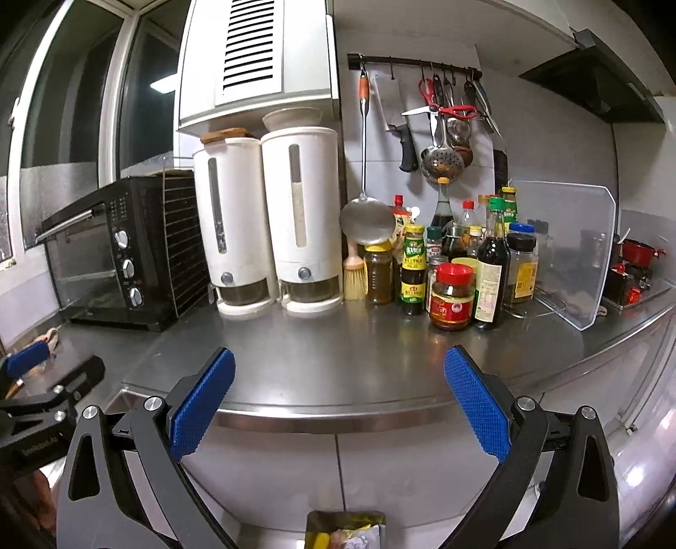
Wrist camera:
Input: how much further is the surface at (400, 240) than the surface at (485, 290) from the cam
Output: approximately 14.1 centimeters
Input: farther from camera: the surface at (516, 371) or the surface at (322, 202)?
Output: the surface at (322, 202)
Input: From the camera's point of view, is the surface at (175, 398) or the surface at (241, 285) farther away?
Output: the surface at (241, 285)
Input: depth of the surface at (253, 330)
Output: approximately 50.3 centimeters
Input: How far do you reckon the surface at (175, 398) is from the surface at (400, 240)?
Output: approximately 53.9 centimeters
